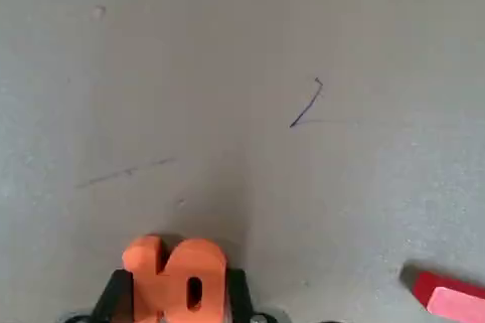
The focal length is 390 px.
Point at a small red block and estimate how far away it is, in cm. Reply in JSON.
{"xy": [449, 298], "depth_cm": 14.3}
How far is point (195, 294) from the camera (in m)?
0.156
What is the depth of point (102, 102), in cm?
15.3
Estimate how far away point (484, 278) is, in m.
0.151
